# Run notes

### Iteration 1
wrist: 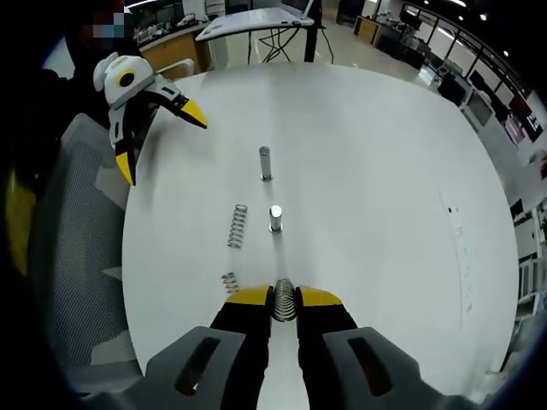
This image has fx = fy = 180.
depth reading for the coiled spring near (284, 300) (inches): 4
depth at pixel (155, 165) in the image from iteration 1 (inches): 10

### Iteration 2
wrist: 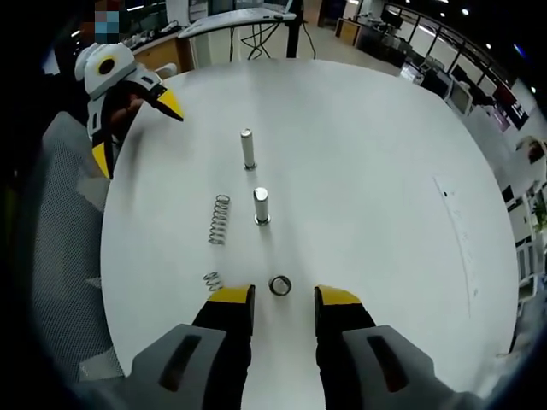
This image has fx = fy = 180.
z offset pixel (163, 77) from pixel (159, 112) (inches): 15

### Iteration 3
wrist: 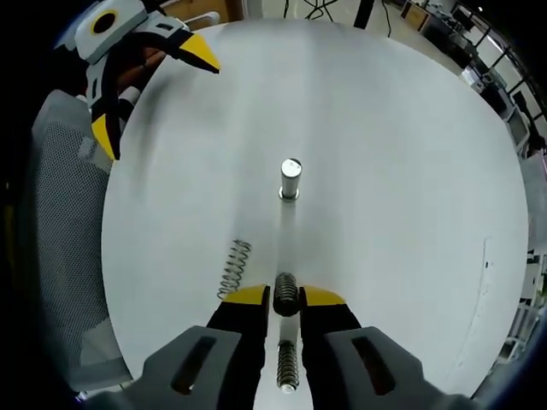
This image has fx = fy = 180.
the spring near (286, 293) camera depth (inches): 4

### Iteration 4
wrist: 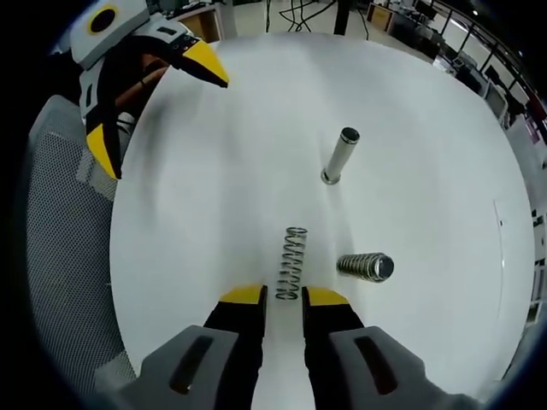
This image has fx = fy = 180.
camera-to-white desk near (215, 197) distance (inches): 6
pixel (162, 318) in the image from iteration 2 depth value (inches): 6
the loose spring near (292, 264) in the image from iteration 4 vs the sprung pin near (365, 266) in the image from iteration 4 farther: loose spring

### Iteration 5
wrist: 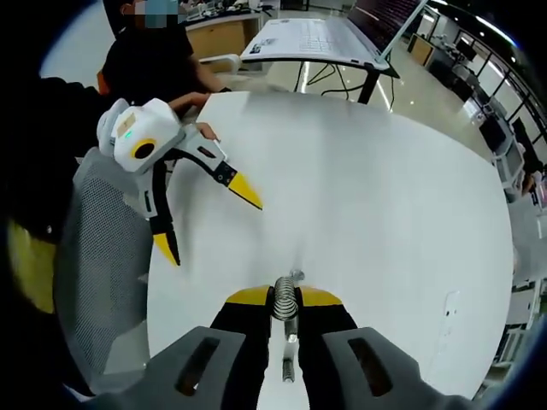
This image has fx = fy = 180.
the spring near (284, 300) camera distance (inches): 4
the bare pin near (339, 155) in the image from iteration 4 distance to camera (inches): 4
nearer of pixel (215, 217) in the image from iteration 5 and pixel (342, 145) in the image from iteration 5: pixel (215, 217) in the image from iteration 5
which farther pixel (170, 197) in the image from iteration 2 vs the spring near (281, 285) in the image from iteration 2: pixel (170, 197) in the image from iteration 2
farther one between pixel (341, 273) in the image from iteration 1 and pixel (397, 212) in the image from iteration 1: pixel (397, 212) in the image from iteration 1
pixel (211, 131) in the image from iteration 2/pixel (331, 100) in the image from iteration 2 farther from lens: pixel (331, 100) in the image from iteration 2
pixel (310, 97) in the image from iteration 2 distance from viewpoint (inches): 12
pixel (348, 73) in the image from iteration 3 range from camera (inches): 7
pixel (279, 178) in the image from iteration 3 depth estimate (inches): 6
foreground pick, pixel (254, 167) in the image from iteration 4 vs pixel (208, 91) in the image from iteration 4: pixel (254, 167) in the image from iteration 4
